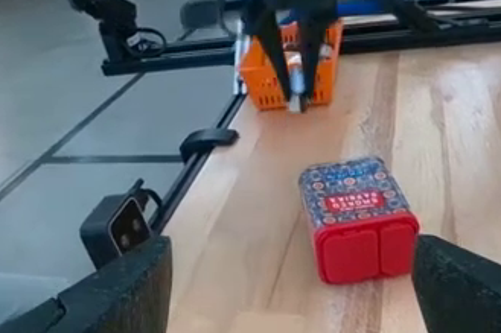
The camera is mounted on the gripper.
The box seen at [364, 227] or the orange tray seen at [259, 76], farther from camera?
The orange tray
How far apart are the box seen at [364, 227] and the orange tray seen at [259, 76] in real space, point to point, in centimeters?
29.2 cm
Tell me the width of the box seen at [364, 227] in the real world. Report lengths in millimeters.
65 mm
